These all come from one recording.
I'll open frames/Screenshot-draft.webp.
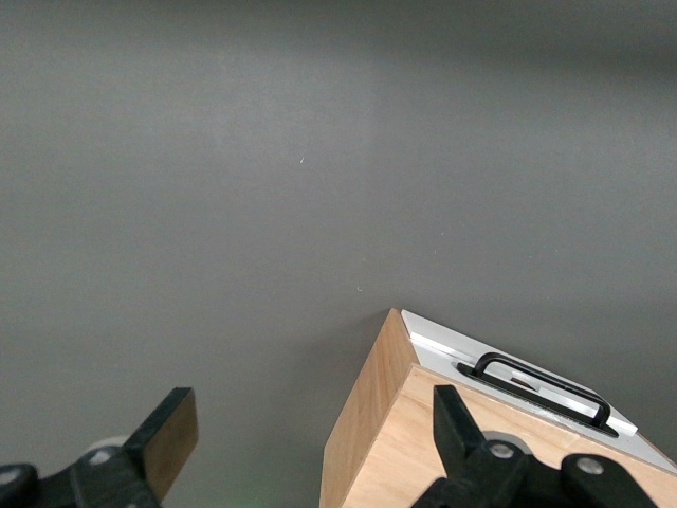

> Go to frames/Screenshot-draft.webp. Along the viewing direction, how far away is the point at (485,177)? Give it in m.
About 0.587 metres.
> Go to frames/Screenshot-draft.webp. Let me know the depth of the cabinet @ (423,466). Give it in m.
About 0.432 metres.
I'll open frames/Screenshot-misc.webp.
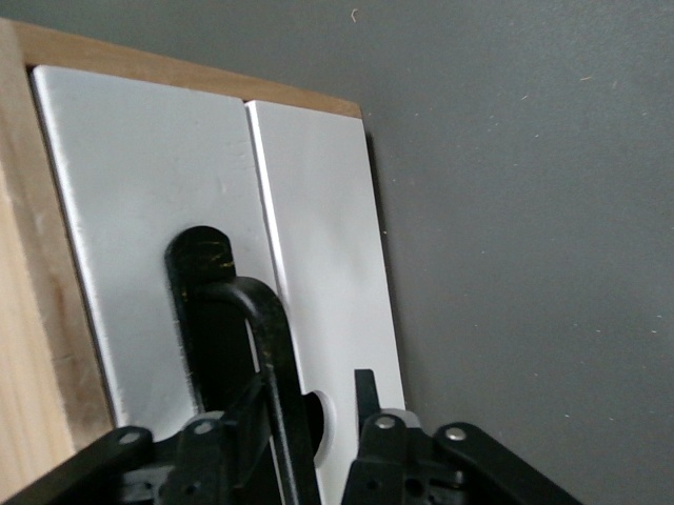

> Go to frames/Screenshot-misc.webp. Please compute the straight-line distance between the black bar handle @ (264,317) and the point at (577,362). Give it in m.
About 0.192 metres.
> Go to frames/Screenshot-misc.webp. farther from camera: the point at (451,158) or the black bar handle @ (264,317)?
The point at (451,158).
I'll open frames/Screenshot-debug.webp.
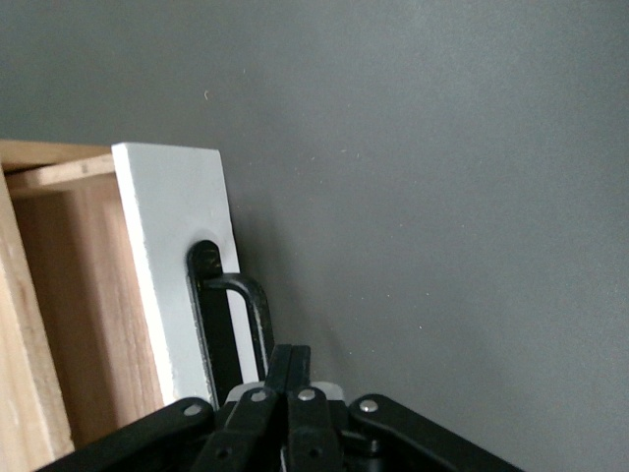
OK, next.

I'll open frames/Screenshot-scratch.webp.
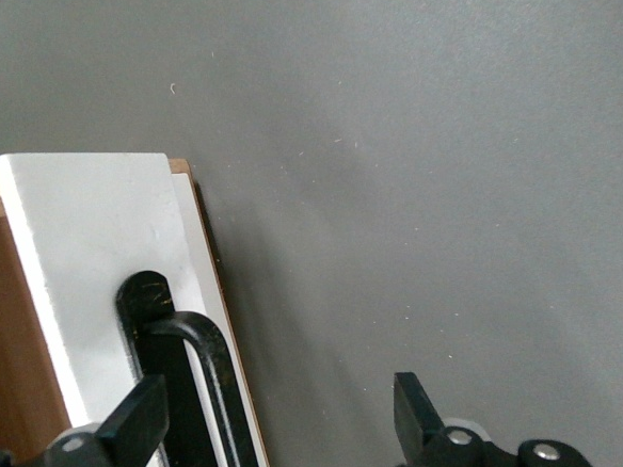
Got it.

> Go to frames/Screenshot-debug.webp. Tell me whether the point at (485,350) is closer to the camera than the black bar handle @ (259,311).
No.
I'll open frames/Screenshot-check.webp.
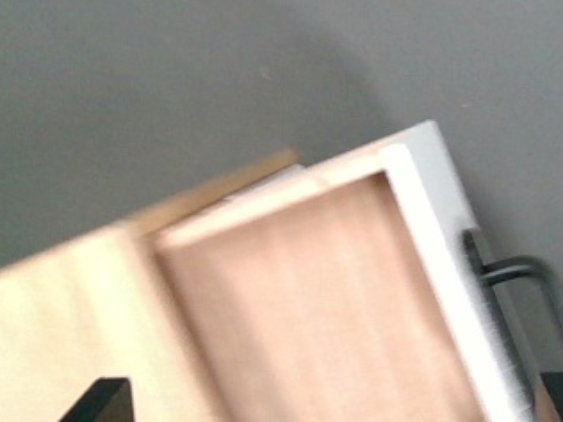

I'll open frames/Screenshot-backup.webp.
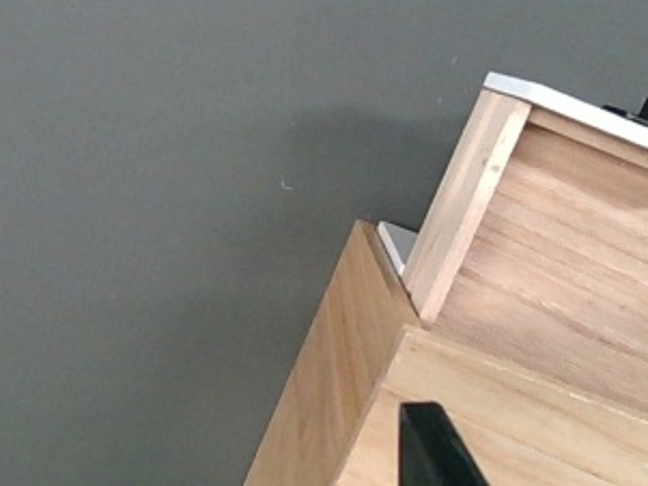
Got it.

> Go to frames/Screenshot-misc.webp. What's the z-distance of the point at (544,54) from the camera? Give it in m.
About 0.216 metres.
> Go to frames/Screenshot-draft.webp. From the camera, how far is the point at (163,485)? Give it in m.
About 0.125 metres.
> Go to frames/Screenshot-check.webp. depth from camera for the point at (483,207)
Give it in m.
About 0.464 metres.
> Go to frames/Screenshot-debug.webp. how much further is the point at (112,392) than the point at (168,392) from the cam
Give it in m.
About 0.096 metres.
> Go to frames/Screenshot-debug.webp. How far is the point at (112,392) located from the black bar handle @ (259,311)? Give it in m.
About 0.168 metres.
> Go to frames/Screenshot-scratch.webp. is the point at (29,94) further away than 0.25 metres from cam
Yes.
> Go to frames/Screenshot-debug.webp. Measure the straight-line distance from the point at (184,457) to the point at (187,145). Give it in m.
About 0.331 metres.
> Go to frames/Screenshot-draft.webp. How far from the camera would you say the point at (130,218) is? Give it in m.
About 0.602 metres.
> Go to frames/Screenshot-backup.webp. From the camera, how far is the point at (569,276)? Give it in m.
About 0.509 metres.
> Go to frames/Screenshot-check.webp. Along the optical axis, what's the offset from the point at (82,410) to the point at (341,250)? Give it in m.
About 0.232 metres.
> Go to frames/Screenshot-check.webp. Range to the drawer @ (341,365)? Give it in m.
About 0.394 metres.
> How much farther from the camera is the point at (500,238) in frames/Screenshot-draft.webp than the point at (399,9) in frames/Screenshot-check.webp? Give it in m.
0.148 metres.
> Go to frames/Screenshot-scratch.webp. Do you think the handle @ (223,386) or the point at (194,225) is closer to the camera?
The handle @ (223,386).
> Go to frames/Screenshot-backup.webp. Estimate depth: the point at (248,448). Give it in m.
About 0.668 metres.
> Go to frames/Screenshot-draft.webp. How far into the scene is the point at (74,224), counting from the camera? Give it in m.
About 0.605 metres.
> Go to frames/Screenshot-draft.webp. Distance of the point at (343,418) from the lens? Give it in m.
About 0.614 metres.
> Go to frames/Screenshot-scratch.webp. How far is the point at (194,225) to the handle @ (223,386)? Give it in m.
About 0.186 metres.
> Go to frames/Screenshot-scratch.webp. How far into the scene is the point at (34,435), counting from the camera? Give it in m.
About 0.237 metres.
